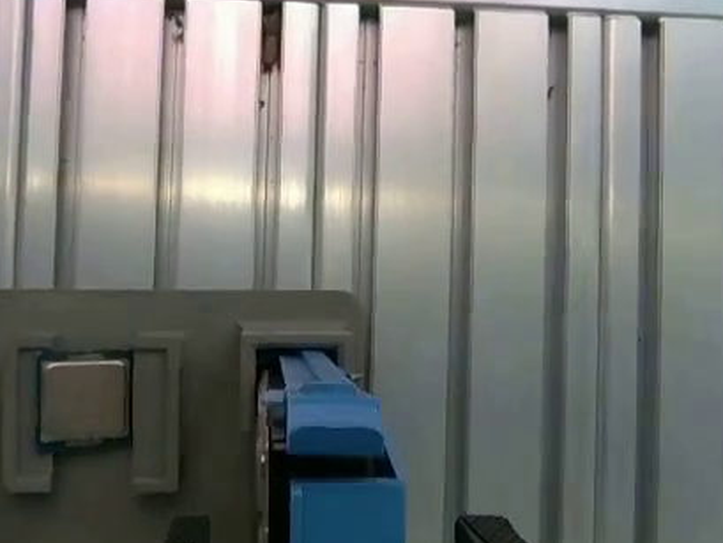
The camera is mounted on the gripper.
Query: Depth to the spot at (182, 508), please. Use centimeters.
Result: approximately 26.8 cm
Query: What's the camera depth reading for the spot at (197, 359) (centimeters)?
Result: approximately 26.9 cm
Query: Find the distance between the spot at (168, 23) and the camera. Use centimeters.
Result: approximately 28.8 cm
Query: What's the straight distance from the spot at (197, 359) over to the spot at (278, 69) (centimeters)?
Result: approximately 12.6 cm
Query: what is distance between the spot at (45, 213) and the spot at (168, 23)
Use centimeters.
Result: approximately 9.5 cm
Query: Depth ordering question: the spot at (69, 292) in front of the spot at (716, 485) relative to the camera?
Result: yes
